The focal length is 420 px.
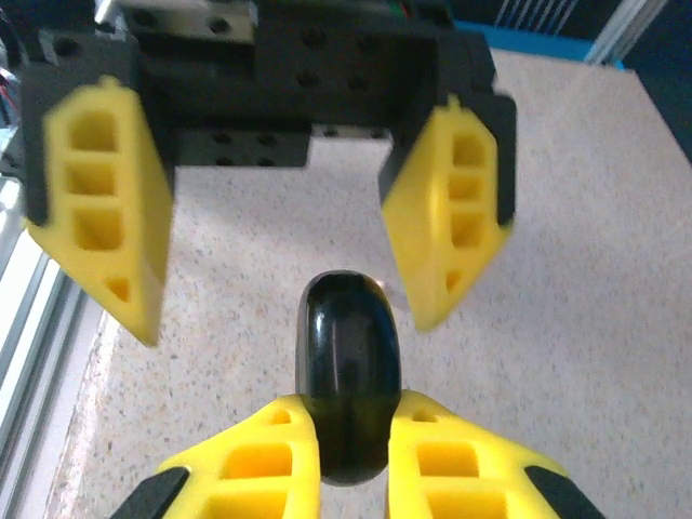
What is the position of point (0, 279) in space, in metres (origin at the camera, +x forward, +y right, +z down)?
(0.344, -0.285, 0.013)

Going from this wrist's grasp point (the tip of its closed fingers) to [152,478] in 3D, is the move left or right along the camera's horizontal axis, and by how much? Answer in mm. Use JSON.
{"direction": "left", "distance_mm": 30}

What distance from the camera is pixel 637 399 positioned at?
1.265 feet

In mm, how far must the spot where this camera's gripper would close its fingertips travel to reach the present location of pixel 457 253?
54

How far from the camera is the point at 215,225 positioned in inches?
15.96

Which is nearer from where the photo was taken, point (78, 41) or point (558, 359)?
point (78, 41)

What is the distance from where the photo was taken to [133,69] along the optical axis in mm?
106

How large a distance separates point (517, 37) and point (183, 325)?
0.712 m

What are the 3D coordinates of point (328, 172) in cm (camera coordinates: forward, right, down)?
(46.5, -2.1, -10.0)

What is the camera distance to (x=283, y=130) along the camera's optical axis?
147 millimetres

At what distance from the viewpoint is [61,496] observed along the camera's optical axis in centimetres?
27.7

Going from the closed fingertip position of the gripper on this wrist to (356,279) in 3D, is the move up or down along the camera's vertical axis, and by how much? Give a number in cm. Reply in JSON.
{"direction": "up", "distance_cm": 3.1}

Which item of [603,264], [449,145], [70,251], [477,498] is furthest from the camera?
[603,264]

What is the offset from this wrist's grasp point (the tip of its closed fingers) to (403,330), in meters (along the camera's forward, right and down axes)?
(0.290, 0.049, 0.025)

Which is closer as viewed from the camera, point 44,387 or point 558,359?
point 44,387

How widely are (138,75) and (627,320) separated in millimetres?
481

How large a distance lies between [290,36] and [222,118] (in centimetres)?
3.8

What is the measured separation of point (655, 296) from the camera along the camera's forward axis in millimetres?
453

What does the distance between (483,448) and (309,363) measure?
0.035 m

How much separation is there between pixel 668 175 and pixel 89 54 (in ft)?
2.248

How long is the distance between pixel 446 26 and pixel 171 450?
312 mm

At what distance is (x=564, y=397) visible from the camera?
14.75 inches

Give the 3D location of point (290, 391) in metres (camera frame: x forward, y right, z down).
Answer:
(0.337, -0.046, 0.102)

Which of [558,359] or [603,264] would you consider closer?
[558,359]

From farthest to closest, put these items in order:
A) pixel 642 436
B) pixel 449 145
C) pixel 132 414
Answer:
pixel 642 436, pixel 132 414, pixel 449 145

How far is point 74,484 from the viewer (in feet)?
0.923

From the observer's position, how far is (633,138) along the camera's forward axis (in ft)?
1.957
